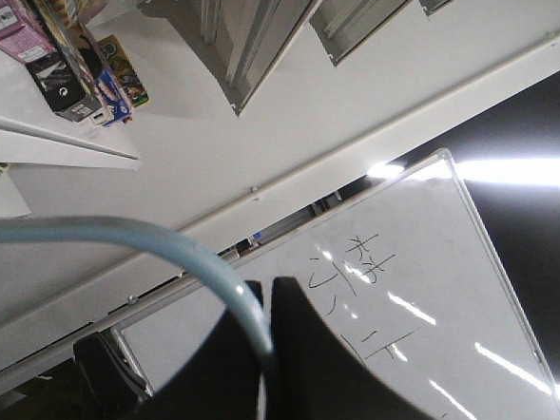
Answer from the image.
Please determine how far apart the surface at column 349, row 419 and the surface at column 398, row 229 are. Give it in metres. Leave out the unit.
1.06
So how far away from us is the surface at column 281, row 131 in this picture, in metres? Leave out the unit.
1.34
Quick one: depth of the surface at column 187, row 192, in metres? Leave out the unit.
1.32
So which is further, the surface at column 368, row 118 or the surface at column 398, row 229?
surface at column 368, row 118
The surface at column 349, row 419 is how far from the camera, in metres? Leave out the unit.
0.06
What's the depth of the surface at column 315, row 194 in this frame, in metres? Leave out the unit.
1.38
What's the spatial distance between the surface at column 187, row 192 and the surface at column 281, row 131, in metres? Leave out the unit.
0.32
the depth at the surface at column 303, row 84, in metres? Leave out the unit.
1.33
